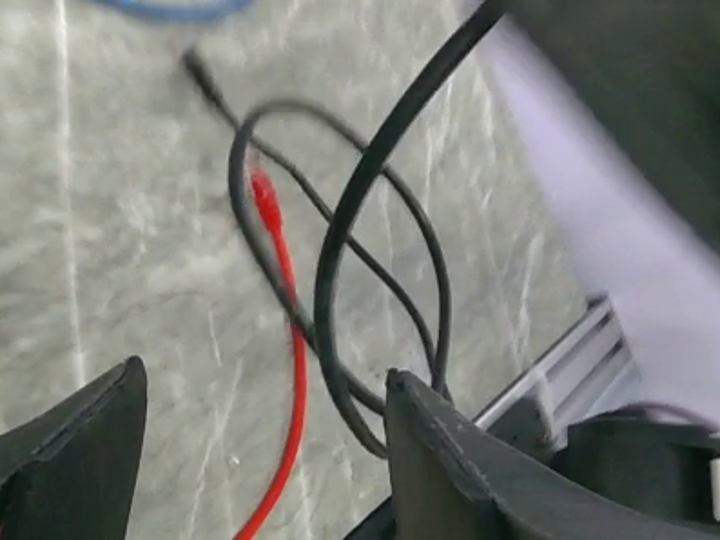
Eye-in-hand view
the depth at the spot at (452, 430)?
~10.7 cm.
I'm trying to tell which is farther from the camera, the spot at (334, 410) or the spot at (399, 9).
The spot at (399, 9).
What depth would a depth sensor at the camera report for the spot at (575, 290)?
~67.0 cm.
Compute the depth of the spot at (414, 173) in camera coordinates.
~53.0 cm.
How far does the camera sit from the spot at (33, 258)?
~30.4 cm.
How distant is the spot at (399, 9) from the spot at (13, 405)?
~42.7 cm.
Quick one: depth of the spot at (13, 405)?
~28.1 cm.
